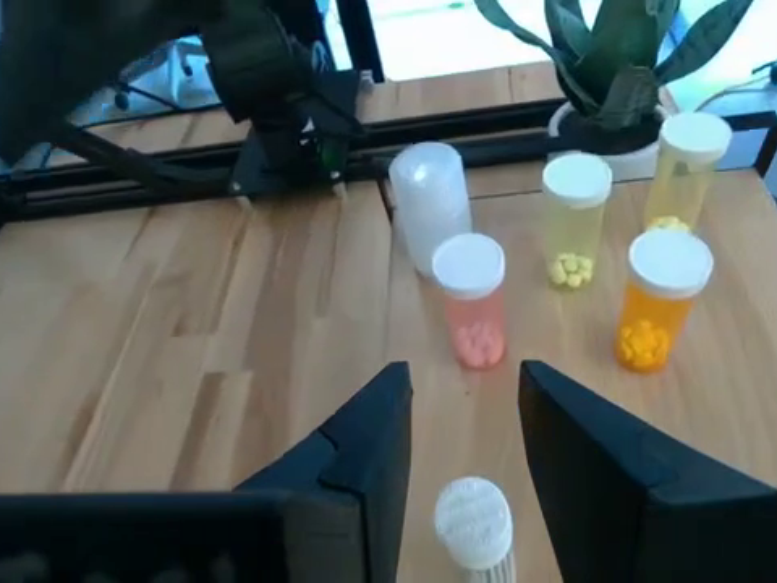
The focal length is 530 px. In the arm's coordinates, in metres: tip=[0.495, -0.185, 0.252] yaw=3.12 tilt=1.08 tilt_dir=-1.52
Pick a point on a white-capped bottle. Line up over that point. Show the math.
White-capped bottle: pixel (473, 522)
Spot straight below the gripper: below the picture
Error right in the picture ≈ -0.004 m
Error up in the picture ≈ -0.016 m (measured in the arm's xy plane; from this camera angle, the point appears above the landing spot)
Picture right, in the arm's axes = (cos(yaw), sin(yaw)) = (cos(3.12), sin(3.12)) = (-1.000, 0.022)
Picture up, in the arm's axes = (-sin(yaw), cos(yaw)) = (-0.022, -1.000)
Move = error right × picture right + error up × picture up = -0.004 × (-1.000, 0.022) + (-0.016) × (-0.022, -1.000) = (0.004, 0.016) m
Goal = tip + move = (0.495, -0.185) + (0.004, 0.016) = (0.499, -0.169) m
Distance to move = √(0.004² + 0.016²) = 0.016 m
Lined up to begin with (within 0.02 m)? 0.016 < 0.02, so yes
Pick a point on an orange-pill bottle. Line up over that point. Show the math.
Orange-pill bottle: pixel (659, 300)
Spot straight below the gripper: below the picture
Error right in the picture ≈ 0.063 m
Error up in the picture ≈ 0.057 m
Picture right, in the arm's axes = (cos(yaw), sin(yaw)) = (cos(3.12), sin(3.12)) = (-1.000, 0.022)
Picture up, in the arm's axes = (-sin(yaw), cos(yaw)) = (-0.022, -1.000)
Move = error right × picture right + error up × picture up = 0.063 × (-1.000, 0.022) + 0.057 × (-0.022, -1.000) = (-0.064, -0.056) m
Goal = tip + move = (0.495, -0.185) + (-0.064, -0.056) = (0.431, -0.241) m
Distance to move = √((-0.064)² + (-0.056)²) = 0.085 m
Lined up to begin with (within 0.02 m)? 0.085 ≥ 0.02, so no
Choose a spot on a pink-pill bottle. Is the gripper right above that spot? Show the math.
Pink-pill bottle: pixel (470, 300)
Spot straight below the gripper: below the picture
Error right in the picture ≈ 0.000 m
Error up in the picture ≈ 0.063 m
Picture right, in the arm's axes = (cos(yaw), sin(yaw)) = (cos(3.12), sin(3.12)) = (-1.000, 0.022)
Picture up, in the arm's axes = (-sin(yaw), cos(yaw)) = (-0.022, -1.000)
Move = error right × picture right + error up × picture up = 0.000 × (-1.000, 0.022) + 0.063 × (-0.022, -1.000) = (-0.001, -0.063) m
Goal = tip + move = (0.495, -0.185) + (-0.001, -0.063) = (0.494, -0.248) m
Distance to move = √((-0.001)² + (-0.063)²) = 0.063 m
Lined up (within 0.02 m)? 0.063 ≥ 0.02, so no
